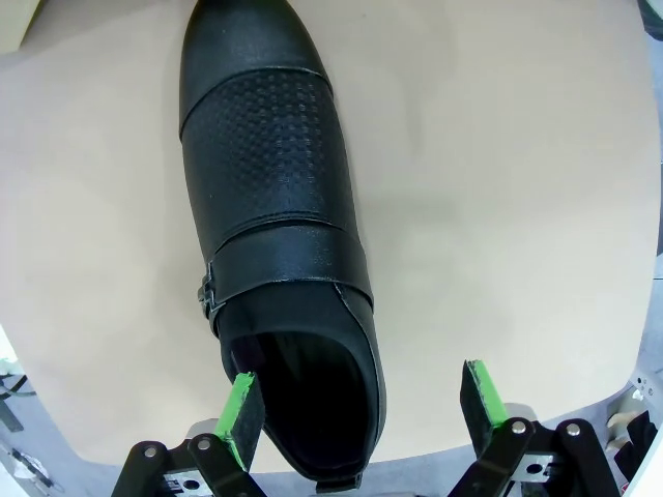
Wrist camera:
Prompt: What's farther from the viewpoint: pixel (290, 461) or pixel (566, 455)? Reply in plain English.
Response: Ranking pixel (290, 461) and pixel (566, 455) by depth, the farther comes out as pixel (290, 461).

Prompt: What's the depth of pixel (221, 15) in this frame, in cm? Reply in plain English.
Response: From where the picture was taken, pixel (221, 15) is about 15.1 cm away.

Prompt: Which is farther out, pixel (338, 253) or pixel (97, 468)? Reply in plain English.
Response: Between pixel (338, 253) and pixel (97, 468), the object deeper in the scene is pixel (97, 468).

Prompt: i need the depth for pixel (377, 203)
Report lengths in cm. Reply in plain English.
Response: Pixel (377, 203) is at a depth of 21.9 cm.

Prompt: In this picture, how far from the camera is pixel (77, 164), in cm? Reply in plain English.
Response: The z-distance from the camera to pixel (77, 164) is 21.2 cm.

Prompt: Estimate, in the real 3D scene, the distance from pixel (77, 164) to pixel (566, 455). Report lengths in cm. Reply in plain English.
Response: The 3D distance between pixel (77, 164) and pixel (566, 455) comes to 29.7 cm.

